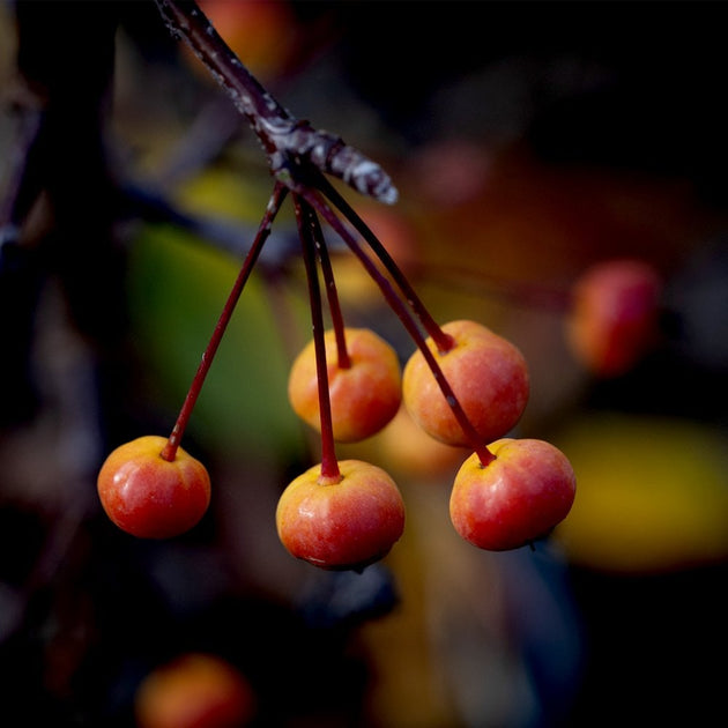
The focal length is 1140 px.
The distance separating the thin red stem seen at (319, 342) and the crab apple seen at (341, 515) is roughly 1.8 cm.
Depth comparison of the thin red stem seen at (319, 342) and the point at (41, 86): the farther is the point at (41, 86).
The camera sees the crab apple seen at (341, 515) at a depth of 11.4 cm.
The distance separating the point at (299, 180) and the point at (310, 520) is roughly 3.4 cm.
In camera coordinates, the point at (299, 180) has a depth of 10.7 cm.
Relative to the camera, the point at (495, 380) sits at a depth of 11.8 cm.
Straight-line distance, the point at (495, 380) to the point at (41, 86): 7.8 cm.
